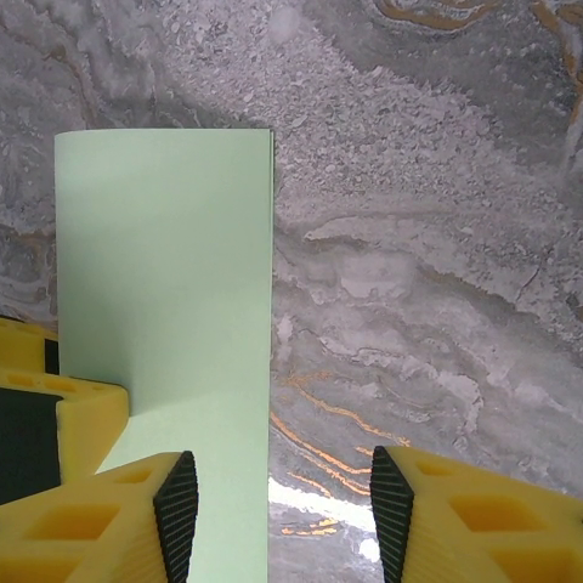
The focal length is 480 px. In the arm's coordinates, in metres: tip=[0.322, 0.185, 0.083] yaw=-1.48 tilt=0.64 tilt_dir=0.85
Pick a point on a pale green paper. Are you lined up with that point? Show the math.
Pale green paper: at (164, 209)
Where the gripper would land if lowered vertically: (378, 399)
Gap right in the image ≈ -0.074 m
Gap up in the image ≈ 0.067 m
Image right, in the arm's axes = (cos(yaw), sin(yaw)) = (cos(-1.48), sin(-1.48)) = (0.091, -0.996)
Image up, in the arm's axes = (-sin(yaw), cos(yaw)) = (0.996, 0.091)
Move = gap right × image right + gap up × image up = -0.074 × (0.091, -0.996) + 0.067 × (0.996, 0.091) = (0.060, 0.080) m
Target = tip + move = (0.322, 0.185) + (0.060, 0.080) = (0.382, 0.265) m
Distance to move = √(0.060² + 0.080²) = 0.100 m
Lined up (within 0.02 m)? 0.100 ≥ 0.02, so no
